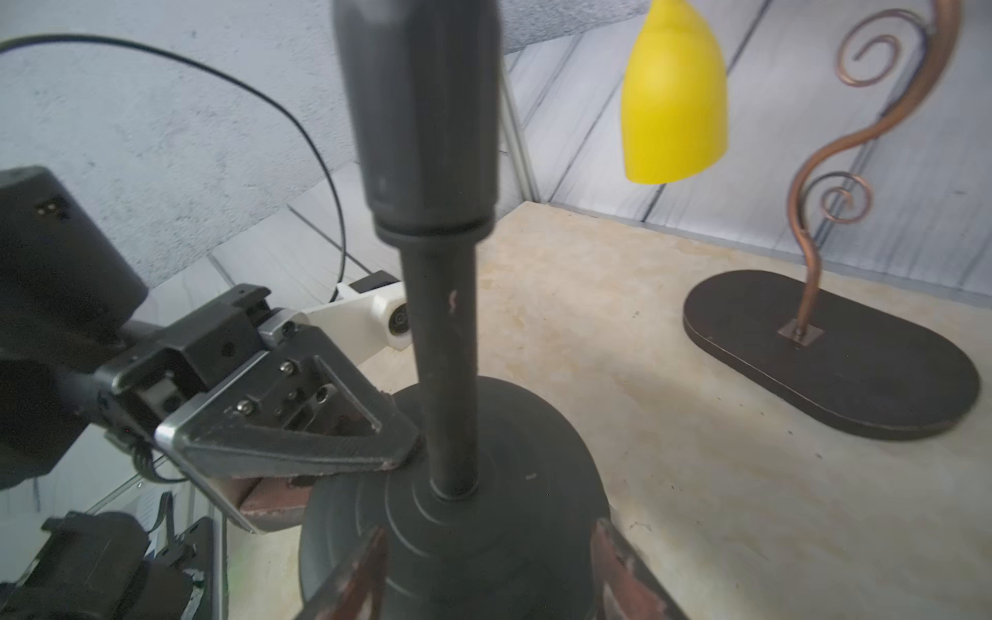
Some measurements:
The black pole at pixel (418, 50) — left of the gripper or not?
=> yep
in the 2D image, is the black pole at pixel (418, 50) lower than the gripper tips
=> nope
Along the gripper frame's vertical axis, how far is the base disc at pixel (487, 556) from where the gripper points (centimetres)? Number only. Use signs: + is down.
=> 2.3
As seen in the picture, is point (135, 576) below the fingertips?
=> yep
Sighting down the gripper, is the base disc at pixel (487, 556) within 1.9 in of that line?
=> yep
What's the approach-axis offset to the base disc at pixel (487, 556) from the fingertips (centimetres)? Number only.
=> 0.8
